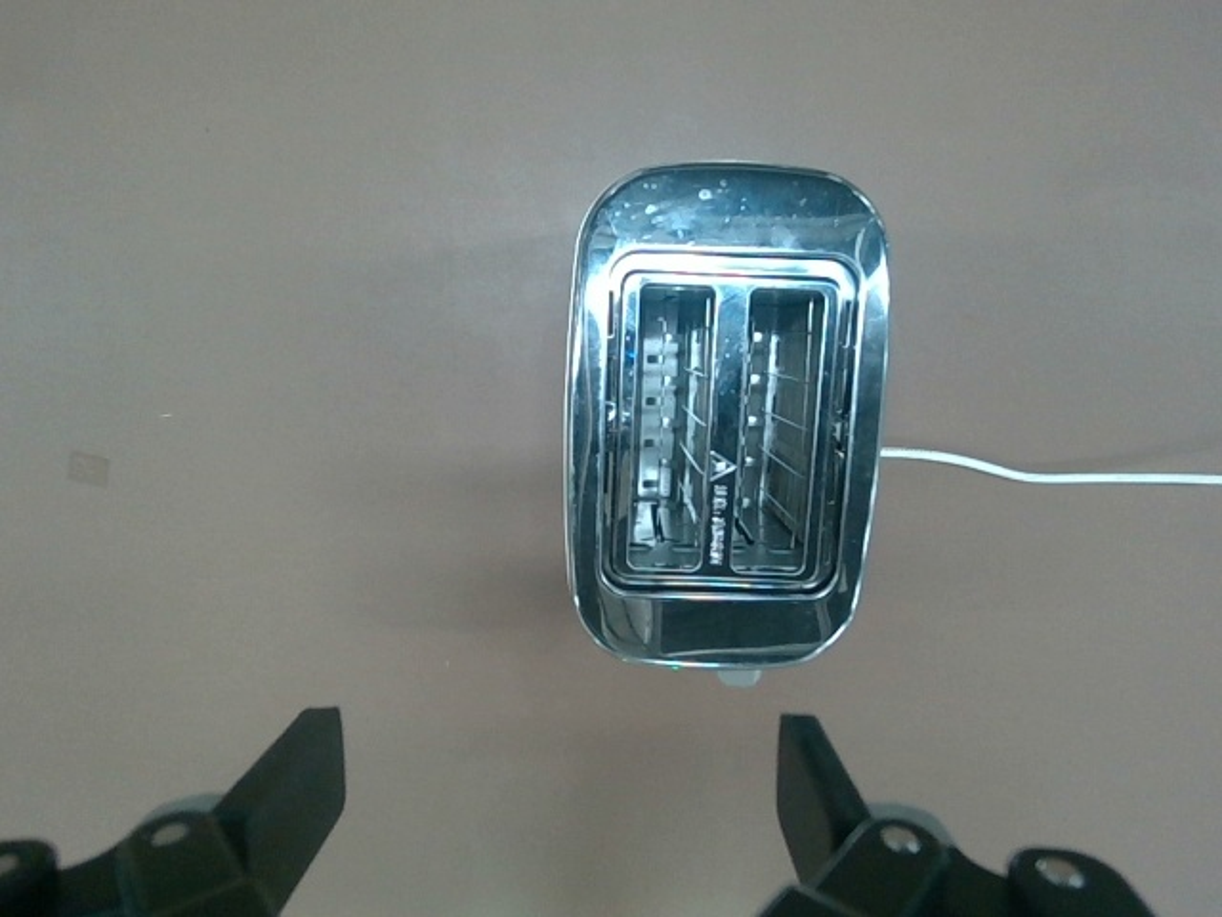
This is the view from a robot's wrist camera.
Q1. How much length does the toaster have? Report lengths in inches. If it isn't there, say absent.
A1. 9.6

